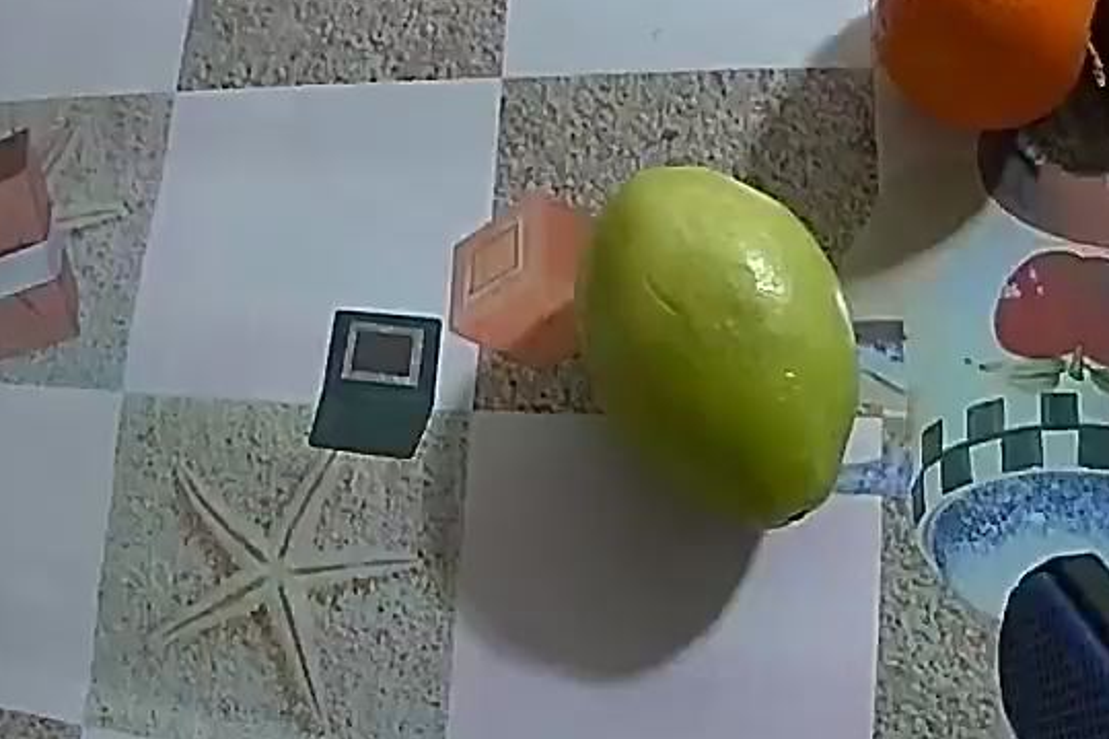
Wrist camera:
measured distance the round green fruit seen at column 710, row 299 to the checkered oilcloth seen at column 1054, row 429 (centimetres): 6.4
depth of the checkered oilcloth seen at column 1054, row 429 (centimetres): 17.9
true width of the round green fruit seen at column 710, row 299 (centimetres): 4.0
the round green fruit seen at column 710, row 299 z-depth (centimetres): 16.7
